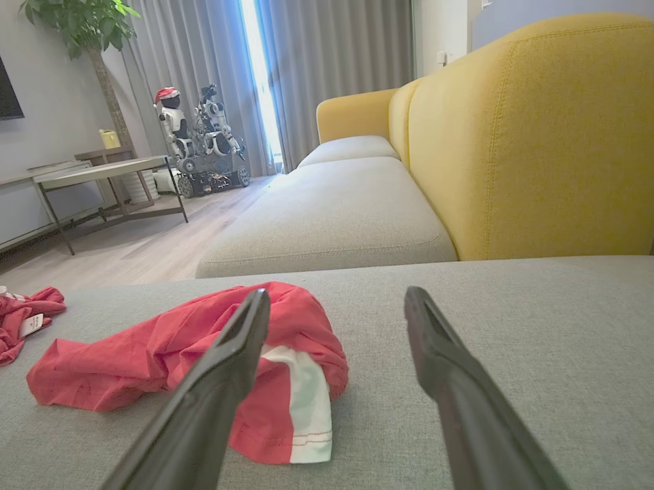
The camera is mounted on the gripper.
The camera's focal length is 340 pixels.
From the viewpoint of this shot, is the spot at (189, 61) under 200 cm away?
No
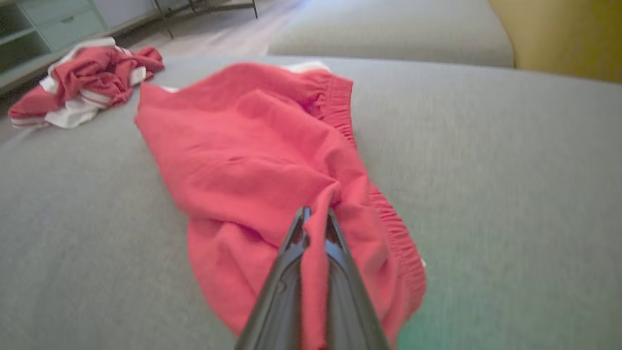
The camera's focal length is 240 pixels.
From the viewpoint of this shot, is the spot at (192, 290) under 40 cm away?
Yes
